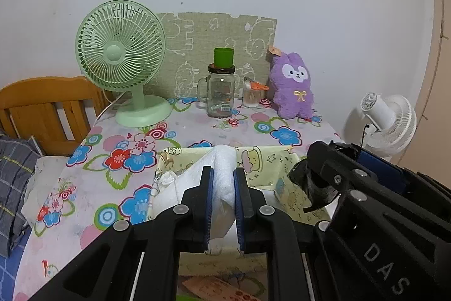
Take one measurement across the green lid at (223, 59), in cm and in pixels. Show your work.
Physical span: about 5.3 cm
Edges: (223, 68), (224, 47)
Apparent span = sqrt((224 - 223)^2 + (68 - 47)^2) = 21 px
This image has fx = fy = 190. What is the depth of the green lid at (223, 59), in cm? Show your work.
Distance = focal length * physical span / apparent span = 190 * 5.3 / 21 = 48.0 cm
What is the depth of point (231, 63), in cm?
48.5
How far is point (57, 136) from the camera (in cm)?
63.5
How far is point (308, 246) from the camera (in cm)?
6.0
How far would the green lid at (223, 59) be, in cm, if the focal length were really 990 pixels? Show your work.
Distance = focal length * physical span / apparent span = 990 * 5.3 / 21 = 249.9 cm
